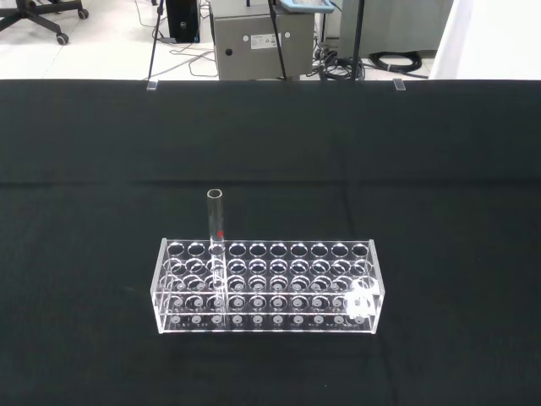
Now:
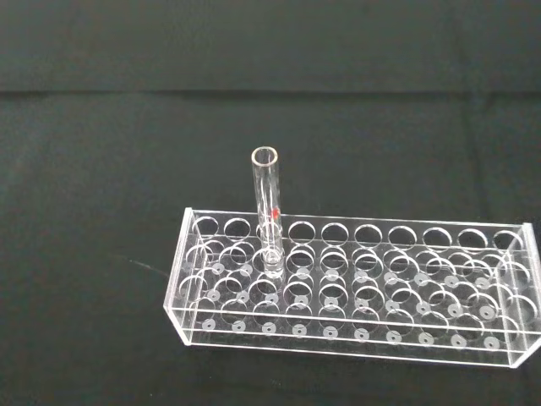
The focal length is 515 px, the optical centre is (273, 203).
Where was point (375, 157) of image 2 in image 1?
[286, 218]
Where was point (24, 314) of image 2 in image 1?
[40, 320]
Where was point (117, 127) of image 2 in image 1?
[103, 203]
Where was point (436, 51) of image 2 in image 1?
[325, 156]
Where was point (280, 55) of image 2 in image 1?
[220, 158]
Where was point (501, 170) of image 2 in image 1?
[366, 224]
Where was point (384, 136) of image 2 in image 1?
[291, 206]
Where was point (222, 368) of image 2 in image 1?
[185, 344]
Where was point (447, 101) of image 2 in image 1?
[332, 186]
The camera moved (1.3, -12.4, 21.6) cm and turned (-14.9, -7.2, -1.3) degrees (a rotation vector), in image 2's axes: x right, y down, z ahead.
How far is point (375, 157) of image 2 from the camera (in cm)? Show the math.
Same point in image 1: (286, 218)
Lens distortion: small
With the camera's turn undone = (286, 218) rotated by (14.9, 7.2, 1.3) degrees = (354, 82)
Parallax in y = 82 - 157 = -75 px
Pixels from centre = 82 - 203 = -121 px
Depth = (focal length * move down - pixels from centre * move ahead) / parallax = (515 * (-12.4) - (-121) * 21.6) / (-75) = (-6386 - (-2613.6)) / (-75) = -3772.4 / (-75) = 50.3 cm
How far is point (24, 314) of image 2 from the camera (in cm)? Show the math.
Same point in image 1: (40, 320)
Lens distortion: small
With the camera's turn undone = (40, 320) rotated by (14.9, 7.2, 1.3) degrees = (118, 178)
Parallax in y = 178 - 314 = -136 px
Pixels from centre = 178 - 203 = -25 px
Depth = (focal length * move down - pixels from centre * move ahead) / parallax = (515 * (-12.4) - (-25) * 21.6) / (-136) = (-6386 - (-540)) / (-136) = -5846 / (-136) = 43.0 cm
